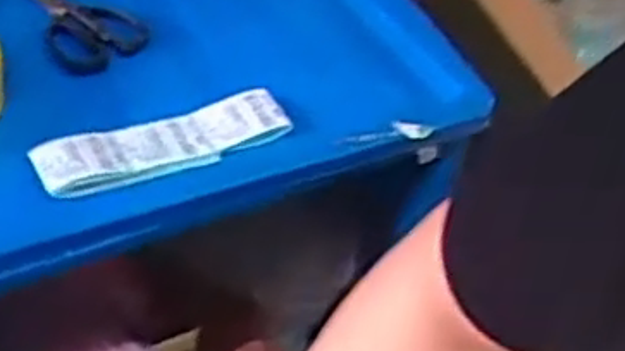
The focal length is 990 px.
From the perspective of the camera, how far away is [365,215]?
1060mm

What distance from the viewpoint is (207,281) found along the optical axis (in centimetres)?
106.0

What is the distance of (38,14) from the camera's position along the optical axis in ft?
2.99

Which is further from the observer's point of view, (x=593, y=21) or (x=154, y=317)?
(x=593, y=21)

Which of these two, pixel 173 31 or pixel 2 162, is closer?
pixel 2 162

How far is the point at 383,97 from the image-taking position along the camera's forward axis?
1051 mm

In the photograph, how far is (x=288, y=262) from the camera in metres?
1.07

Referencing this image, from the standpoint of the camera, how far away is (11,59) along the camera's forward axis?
830 mm

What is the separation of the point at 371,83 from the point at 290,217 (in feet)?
0.55

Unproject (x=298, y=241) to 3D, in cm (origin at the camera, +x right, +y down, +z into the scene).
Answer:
(-1.5, 7.1, 105.8)

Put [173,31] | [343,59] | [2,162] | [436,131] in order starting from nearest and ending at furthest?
[2,162]
[436,131]
[173,31]
[343,59]

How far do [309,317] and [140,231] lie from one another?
1.439 ft

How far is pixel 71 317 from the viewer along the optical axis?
1.03 m

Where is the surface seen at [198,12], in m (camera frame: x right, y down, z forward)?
(-0.117, -0.169, 1.013)

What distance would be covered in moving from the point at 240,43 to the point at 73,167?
1.039 ft

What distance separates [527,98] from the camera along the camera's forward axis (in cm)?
152.8

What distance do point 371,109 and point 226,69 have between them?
0.525ft

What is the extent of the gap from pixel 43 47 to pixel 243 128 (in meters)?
0.20

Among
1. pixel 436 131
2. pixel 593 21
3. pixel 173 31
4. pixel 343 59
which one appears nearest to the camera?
pixel 436 131

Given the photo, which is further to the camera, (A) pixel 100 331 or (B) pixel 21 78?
(A) pixel 100 331

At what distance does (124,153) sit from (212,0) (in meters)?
0.30

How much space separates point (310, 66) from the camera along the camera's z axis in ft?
3.45

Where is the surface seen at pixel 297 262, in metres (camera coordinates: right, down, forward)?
(-0.017, 0.095, 1.079)
